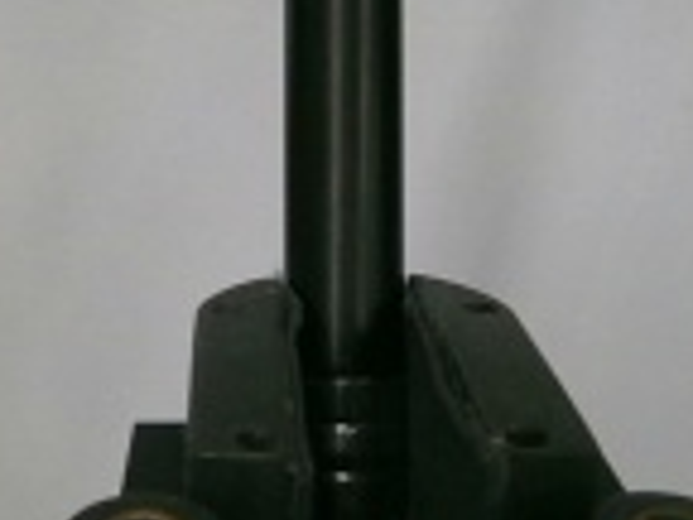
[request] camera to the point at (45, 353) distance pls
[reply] 7.8 inches
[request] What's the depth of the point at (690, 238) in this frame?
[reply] 8.2 inches
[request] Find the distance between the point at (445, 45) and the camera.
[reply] 8.8 inches
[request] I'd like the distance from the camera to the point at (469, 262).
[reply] 8.1 inches
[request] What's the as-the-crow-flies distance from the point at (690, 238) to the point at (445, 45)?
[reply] 2.5 inches
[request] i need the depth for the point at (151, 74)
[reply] 8.6 inches
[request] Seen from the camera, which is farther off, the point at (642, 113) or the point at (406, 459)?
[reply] the point at (642, 113)
